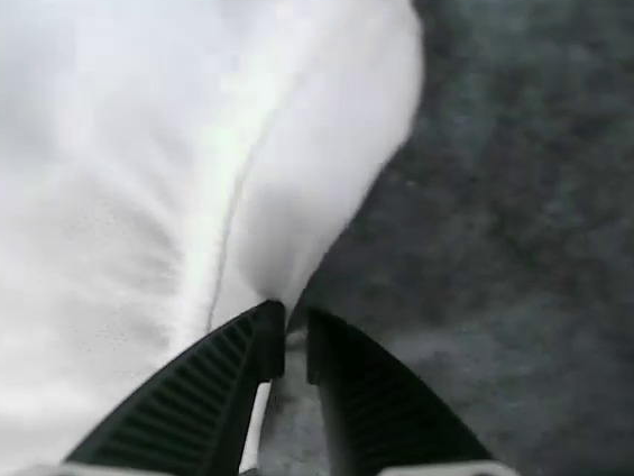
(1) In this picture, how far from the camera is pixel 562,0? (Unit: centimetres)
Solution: 8.5 centimeters.
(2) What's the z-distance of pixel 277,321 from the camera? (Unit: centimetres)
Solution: 12.5 centimeters.
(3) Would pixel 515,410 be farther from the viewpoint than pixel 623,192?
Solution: Yes.
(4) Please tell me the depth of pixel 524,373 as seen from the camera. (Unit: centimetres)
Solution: 12.8 centimeters.
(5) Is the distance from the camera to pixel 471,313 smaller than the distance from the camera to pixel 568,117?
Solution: No.
